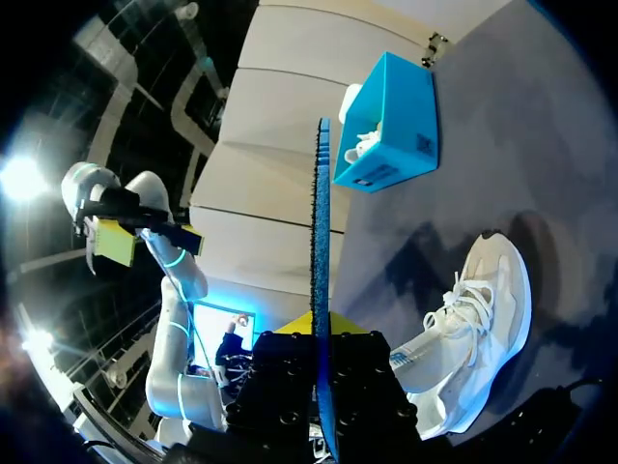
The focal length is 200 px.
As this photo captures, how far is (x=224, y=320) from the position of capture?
1.723 metres

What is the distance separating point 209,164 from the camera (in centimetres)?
157.7

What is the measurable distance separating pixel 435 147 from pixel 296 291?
1.863 metres

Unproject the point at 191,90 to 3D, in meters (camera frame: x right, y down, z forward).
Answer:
(-3.521, -3.970, 3.527)

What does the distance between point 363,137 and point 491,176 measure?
14.32 inches

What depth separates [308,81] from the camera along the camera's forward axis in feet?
4.900

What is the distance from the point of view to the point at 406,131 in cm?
33.4

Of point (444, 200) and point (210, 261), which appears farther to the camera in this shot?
point (210, 261)

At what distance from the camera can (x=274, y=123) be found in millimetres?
1659

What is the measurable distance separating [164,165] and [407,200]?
18.908 ft

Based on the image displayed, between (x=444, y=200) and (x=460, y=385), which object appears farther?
(x=444, y=200)

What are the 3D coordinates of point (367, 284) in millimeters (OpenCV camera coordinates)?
(139, 144, 604)

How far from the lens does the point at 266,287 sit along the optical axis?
1961 millimetres

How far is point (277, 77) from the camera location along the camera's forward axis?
1444mm

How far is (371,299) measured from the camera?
1.829ft

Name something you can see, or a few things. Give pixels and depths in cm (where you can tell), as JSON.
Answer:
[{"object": "sneaker", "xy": [479, 328], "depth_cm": 13.8}, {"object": "insole", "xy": [322, 241]}]

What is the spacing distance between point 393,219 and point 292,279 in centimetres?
153.3

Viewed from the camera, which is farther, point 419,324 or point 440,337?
point 419,324
